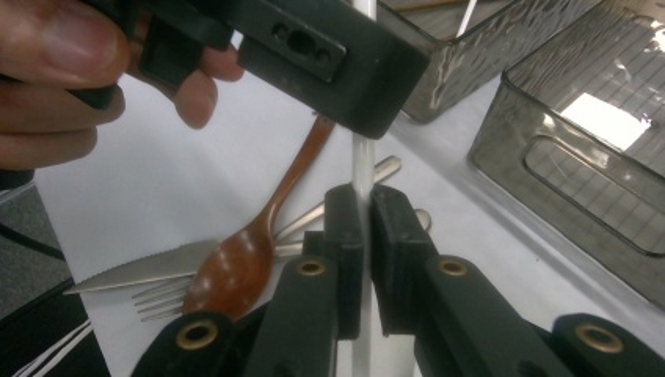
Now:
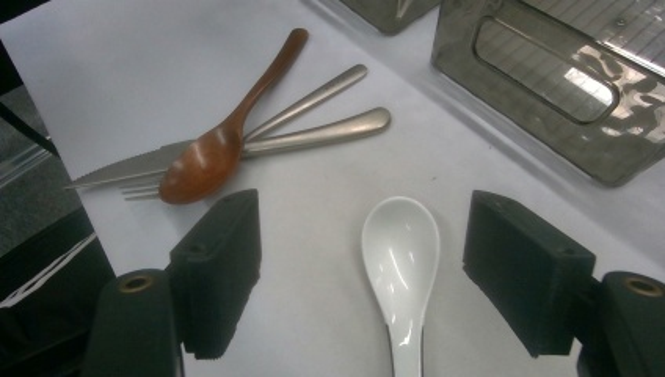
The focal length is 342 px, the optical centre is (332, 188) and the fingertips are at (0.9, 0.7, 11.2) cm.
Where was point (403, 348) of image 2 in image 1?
out of view
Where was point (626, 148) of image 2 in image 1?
out of view
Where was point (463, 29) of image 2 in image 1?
[512, 141]
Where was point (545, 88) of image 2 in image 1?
[600, 207]
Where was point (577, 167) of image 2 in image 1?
[633, 288]
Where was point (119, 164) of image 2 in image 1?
[133, 264]
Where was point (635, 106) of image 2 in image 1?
out of view
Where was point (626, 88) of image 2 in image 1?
out of view
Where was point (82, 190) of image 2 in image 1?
[86, 295]
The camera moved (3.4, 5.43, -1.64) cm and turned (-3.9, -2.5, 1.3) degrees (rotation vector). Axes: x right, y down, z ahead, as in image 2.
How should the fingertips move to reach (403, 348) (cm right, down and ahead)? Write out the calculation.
Same point in image 1: out of view, so can't triangulate
Estimated depth ~ 17.6 cm
Right of the camera = (x - centre x) * depth / focal length = (403 - 332) * 17.6 / 342 = 3.7 cm
Down from the camera = (y - centre y) * depth / focal length = (348 - 188) * 17.6 / 342 = 8.2 cm
From the fingertips = (right, down, depth) - fingertips = (3.7, 8.2, 17.6) - (0.9, 0.7, 11.2) = (2.8, 7.5, 6.4) cm
Would the fingertips close on that exact spot? no
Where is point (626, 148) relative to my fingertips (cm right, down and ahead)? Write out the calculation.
Same point in image 1: out of view, so can't triangulate
Estimated depth ~ 17.5 cm
Right of the camera ~ 15.2 cm
Down from the camera ~ -2.1 cm
From the fingertips = (right, down, depth) - fingertips = (15.2, -2.1, 17.5) - (0.9, 0.7, 11.2) = (14.3, -2.8, 6.3) cm
Would the fingertips close on that exact spot? no
